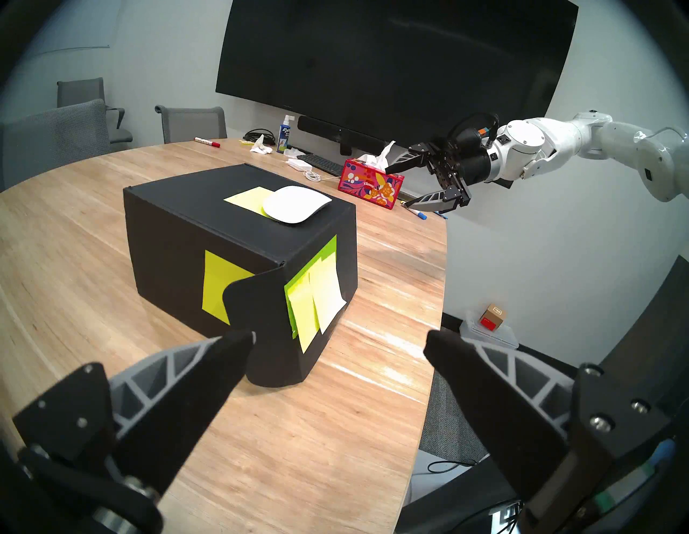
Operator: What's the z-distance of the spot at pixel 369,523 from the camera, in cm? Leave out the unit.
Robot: 19.6
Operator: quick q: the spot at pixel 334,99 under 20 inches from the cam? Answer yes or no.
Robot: No.
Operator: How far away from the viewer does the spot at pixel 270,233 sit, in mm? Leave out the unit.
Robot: 258
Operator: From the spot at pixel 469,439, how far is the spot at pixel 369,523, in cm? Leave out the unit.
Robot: 132.6
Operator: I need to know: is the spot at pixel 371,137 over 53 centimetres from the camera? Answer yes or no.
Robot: Yes.
